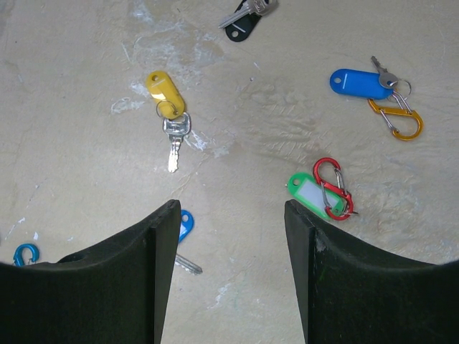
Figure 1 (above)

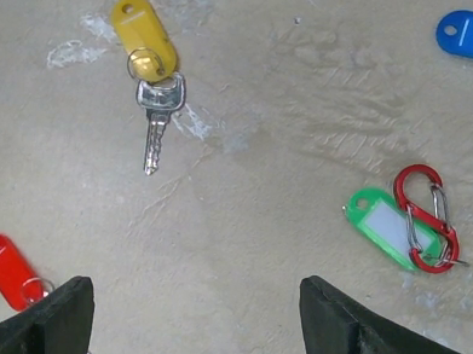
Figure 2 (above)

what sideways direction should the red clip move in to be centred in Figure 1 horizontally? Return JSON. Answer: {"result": "left"}
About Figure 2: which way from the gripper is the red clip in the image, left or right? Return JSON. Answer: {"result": "right"}
